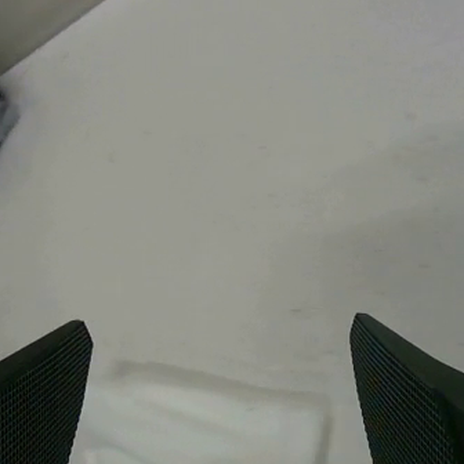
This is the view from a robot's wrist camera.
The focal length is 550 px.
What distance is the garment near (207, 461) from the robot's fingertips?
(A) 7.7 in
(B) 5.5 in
(A) 7.7 in
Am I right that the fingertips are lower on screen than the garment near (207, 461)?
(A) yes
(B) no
(B) no
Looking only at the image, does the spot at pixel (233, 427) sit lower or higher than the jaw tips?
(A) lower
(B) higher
(A) lower
